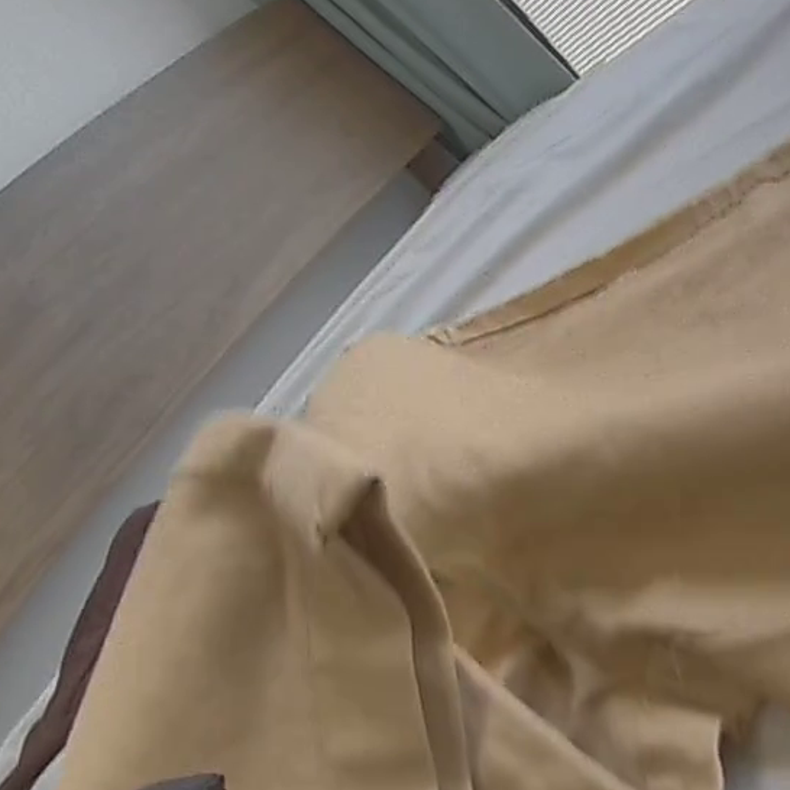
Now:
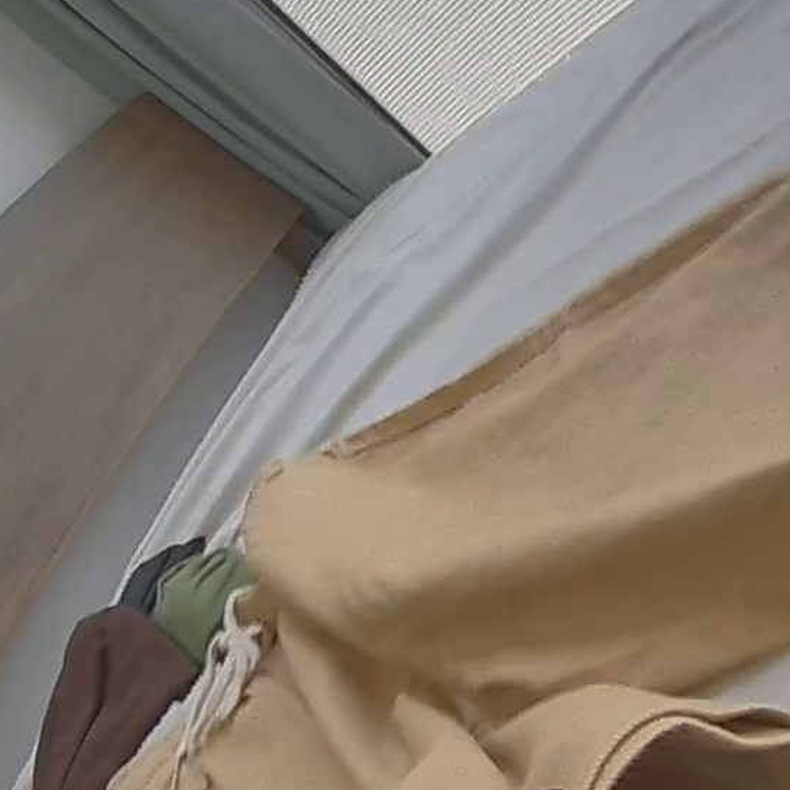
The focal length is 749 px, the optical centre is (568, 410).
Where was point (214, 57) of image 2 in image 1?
out of view
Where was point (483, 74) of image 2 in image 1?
[643, 8]
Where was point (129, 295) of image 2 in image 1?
[249, 192]
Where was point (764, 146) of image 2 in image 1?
out of view
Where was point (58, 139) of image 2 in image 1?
[192, 29]
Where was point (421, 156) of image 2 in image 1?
[573, 79]
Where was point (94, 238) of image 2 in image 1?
[220, 130]
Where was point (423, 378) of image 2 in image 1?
[558, 263]
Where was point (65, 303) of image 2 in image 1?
[182, 192]
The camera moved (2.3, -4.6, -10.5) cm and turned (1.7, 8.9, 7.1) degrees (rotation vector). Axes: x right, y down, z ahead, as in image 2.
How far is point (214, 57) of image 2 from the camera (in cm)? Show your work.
Match in image 1: out of view, so can't triangulate
Estimated depth: about 113.6 cm
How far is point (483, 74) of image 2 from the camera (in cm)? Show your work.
Match in image 1: (643, 8)
Lens distortion: too large to triangulate
Estimated depth: about 123.6 cm
